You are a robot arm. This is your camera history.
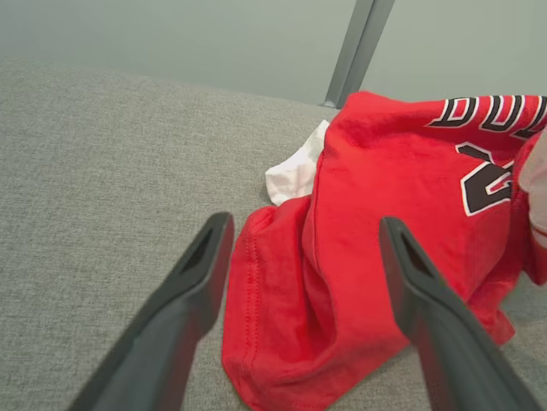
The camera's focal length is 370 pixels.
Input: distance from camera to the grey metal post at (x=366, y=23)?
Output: 61 centimeters
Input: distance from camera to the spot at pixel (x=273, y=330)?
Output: 17 centimeters
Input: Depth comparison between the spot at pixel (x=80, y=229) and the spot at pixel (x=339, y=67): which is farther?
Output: the spot at pixel (x=339, y=67)
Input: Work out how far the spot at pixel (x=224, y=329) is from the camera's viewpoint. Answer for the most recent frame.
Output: 18 centimeters
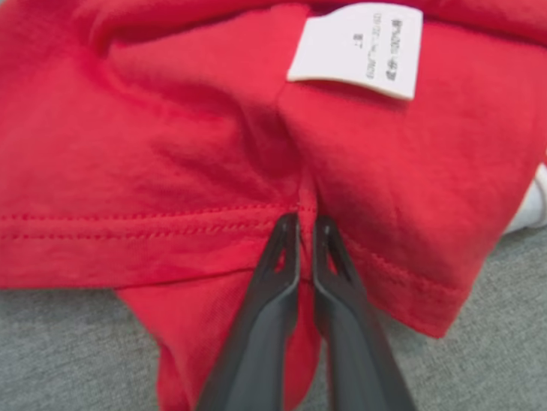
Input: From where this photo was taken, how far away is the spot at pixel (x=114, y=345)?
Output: 10 centimeters
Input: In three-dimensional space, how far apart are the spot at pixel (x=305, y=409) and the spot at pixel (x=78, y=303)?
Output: 7 centimeters
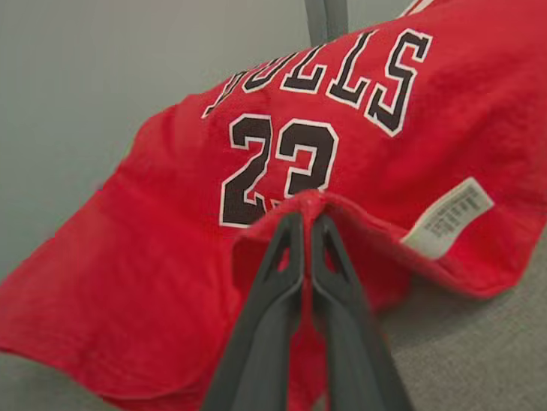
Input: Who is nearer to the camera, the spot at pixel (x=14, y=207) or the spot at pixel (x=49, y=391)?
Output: the spot at pixel (x=49, y=391)
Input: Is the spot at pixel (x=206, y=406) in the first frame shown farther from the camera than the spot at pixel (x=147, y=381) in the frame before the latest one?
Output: yes
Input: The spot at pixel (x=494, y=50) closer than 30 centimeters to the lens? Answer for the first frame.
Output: no
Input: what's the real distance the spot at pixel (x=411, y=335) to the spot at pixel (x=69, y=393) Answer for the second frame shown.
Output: 10 centimeters
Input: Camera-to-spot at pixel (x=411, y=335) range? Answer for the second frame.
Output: 11 centimeters
